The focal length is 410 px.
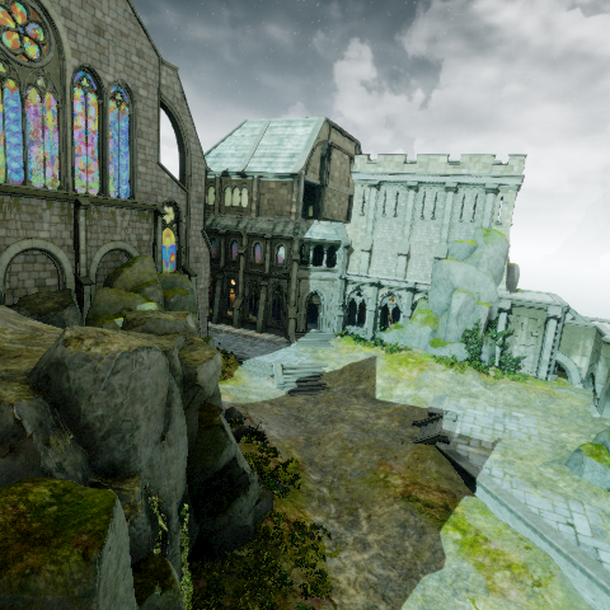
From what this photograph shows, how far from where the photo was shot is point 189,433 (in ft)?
41.6

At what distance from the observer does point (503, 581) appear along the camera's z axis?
13410mm

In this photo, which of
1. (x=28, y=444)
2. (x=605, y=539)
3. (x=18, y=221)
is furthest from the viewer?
(x=18, y=221)

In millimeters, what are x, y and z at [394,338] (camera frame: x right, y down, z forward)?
(8040, 2972, 35894)

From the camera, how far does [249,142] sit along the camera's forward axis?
40772 mm

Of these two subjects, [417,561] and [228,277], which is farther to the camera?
[228,277]

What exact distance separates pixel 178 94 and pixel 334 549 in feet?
95.5

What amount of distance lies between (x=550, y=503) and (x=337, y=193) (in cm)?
3484

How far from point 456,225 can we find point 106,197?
1024 inches

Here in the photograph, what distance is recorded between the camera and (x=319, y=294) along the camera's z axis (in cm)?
3767

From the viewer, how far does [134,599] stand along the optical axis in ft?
22.7

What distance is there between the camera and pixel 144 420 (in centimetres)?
952

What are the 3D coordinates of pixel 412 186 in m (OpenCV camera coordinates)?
(9.17, -10.10, 34.25)

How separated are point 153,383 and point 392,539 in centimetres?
1140

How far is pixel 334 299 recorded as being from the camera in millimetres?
38208

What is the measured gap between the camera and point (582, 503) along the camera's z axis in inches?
635

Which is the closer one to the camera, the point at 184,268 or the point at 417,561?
the point at 417,561

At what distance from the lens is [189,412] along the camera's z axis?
12.5 m

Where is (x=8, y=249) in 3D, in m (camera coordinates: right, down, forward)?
(-14.43, -2.71, 20.41)

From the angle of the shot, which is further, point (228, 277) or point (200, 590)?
point (228, 277)

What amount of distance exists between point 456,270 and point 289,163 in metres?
17.7

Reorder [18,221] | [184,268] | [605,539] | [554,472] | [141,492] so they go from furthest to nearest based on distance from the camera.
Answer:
[184,268] > [18,221] > [554,472] > [605,539] > [141,492]

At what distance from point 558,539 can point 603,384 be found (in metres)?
15.6
